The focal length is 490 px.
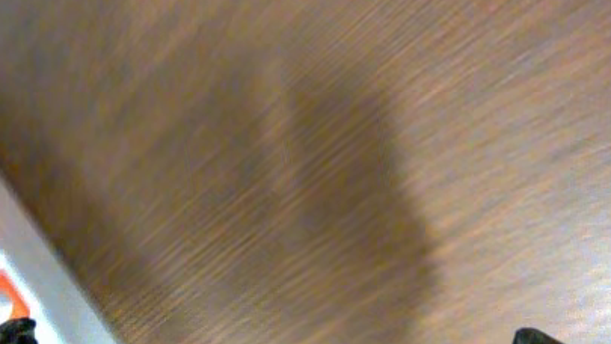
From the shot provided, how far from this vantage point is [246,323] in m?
0.136

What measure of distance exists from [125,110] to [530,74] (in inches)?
4.14

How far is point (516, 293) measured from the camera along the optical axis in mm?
122

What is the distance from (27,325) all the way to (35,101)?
79 mm

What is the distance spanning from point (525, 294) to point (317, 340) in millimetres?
54

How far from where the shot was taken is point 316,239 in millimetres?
130

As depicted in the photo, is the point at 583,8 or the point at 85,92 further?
the point at 85,92

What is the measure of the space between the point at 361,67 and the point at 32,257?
0.103 m

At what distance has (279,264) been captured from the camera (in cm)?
13.3

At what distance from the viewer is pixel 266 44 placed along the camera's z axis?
0.416 feet

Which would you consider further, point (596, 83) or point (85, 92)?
point (85, 92)

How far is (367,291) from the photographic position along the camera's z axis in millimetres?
129

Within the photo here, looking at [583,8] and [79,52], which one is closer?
[583,8]

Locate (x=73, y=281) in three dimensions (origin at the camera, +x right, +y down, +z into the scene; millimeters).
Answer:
(-68, 32, 140)

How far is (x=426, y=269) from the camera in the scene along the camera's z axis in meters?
0.126

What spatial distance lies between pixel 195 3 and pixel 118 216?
0.064 metres

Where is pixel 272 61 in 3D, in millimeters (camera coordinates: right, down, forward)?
(-9, -29, 127)

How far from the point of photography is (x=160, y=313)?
14.1 centimetres

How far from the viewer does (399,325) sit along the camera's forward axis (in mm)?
128

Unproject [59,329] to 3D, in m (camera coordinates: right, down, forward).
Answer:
(-0.065, 0.042, 0.125)
